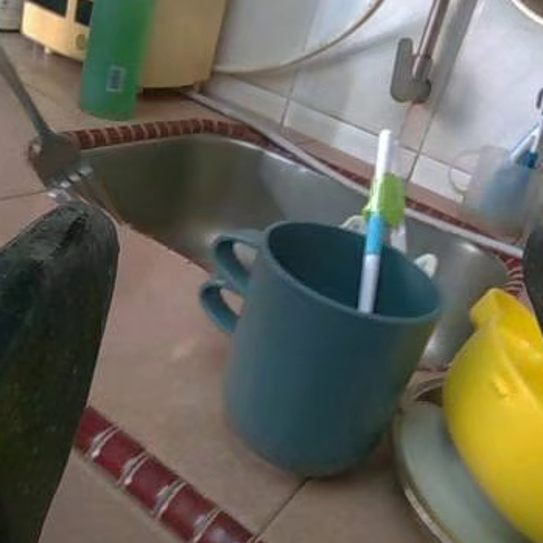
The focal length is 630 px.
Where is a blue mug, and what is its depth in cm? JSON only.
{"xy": [319, 367], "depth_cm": 24.8}
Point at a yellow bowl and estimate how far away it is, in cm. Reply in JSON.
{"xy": [503, 402], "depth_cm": 23.5}
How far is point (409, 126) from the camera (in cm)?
75.2
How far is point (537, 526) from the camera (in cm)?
22.4
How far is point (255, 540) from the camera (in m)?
0.241
